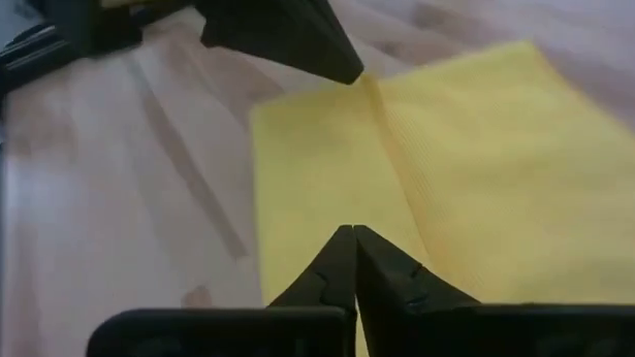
[request] is the point at (265, 167) closer than 120 millimetres to the camera
[reply] no
[request] Estimate depth: the point at (594, 247). No need to be exact.
[reply] 151 millimetres
[request] How far does the point at (283, 249) lie from the point of view of this shot? No need to be exact.
[reply] 187 millimetres
[request] How far off is the point at (4, 311) from the point at (519, 164)? No need to be exact.
[reply] 315 millimetres
[request] please estimate depth for the point at (4, 311)
No need to be exact.
[reply] 201 millimetres
[request] Compare the point at (610, 23) with the point at (519, 164): which one is closer to the camera?
[reply] the point at (519, 164)
[request] Tell me the distance from the viewpoint to the point at (253, 251). No need to be exact.
[reply] 192 millimetres
[request] How far from the point at (594, 247) is the point at (283, 249)? No need to be exact.
[reply] 151 millimetres
